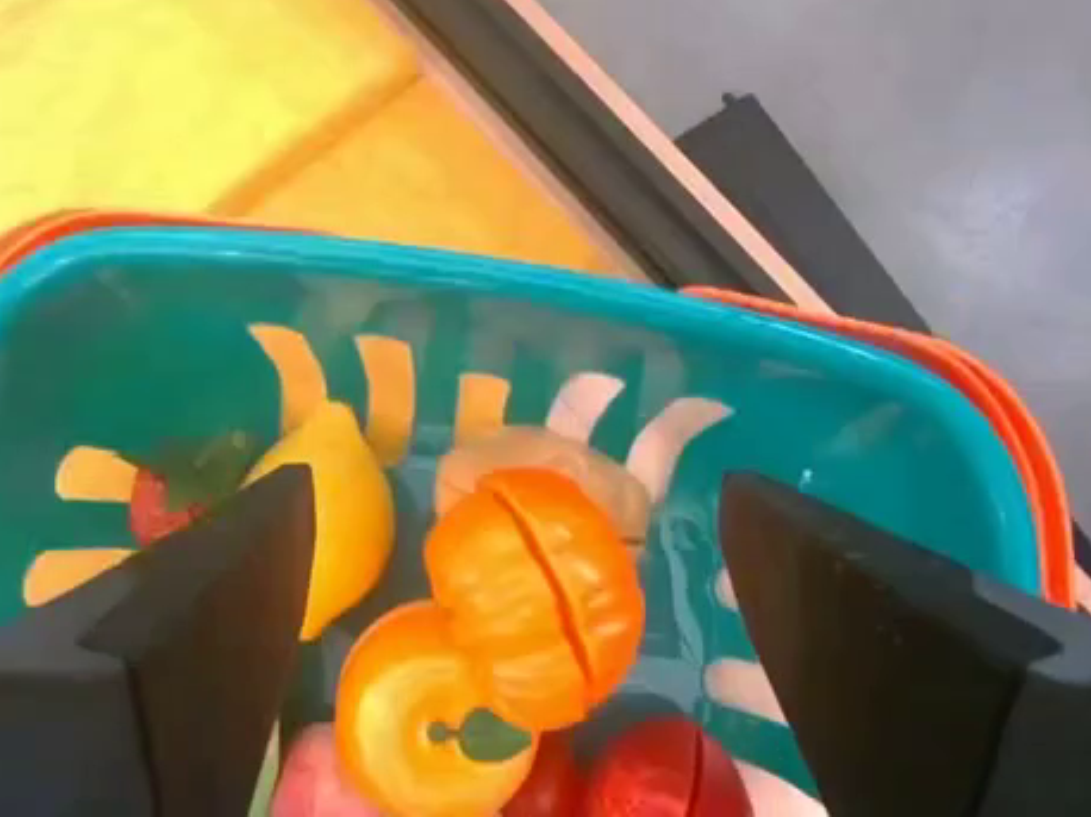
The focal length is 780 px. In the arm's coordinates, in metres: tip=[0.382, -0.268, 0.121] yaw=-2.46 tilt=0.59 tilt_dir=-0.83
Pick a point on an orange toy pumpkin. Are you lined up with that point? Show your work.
Orange toy pumpkin: pixel (527, 556)
Where the gripper would land: (511, 531)
Gap right in the image: about 0.003 m
Gap up in the image: about -0.005 m
Image right, in the arm's axes = (cos(yaw), sin(yaw)) = (cos(-2.46), sin(-2.46)) = (-0.777, -0.630)
Image up, in the arm's axes = (-sin(yaw), cos(yaw)) = (0.630, -0.777)
Move = gap right * image right + gap up * image up = 0.003 * (-0.777, -0.630) + (-0.005) * (0.630, -0.777) = (-0.005, 0.002) m
Goal = tip + move = (0.382, -0.268) + (-0.005, 0.002) = (0.377, -0.266) m
Distance to move = sqrt((-0.005)^2 + 0.002^2) = 0.005 m
Lined up (within 0.02 m)? 0.005 < 0.02, so yes
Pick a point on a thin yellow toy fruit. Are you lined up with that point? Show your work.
Thin yellow toy fruit: pixel (325, 444)
Where the gripper would land: (511, 531)
Gap right in the image: about -0.047 m
Gap up in the image: about 0.024 m
Image right, in the arm's axes = (cos(yaw), sin(yaw)) = (cos(-2.46), sin(-2.46)) = (-0.777, -0.630)
Image up, in the arm's axes = (-sin(yaw), cos(yaw)) = (0.630, -0.777)
Move = gap right * image right + gap up * image up = -0.047 * (-0.777, -0.630) + 0.024 * (0.630, -0.777) = (0.052, 0.011) m
Goal = tip + move = (0.382, -0.268) + (0.052, 0.011) = (0.434, -0.257) m
Distance to move = sqrt(0.052^2 + 0.011^2) = 0.053 m
Lined up (within 0.02 m)? 0.053 >= 0.02, so no
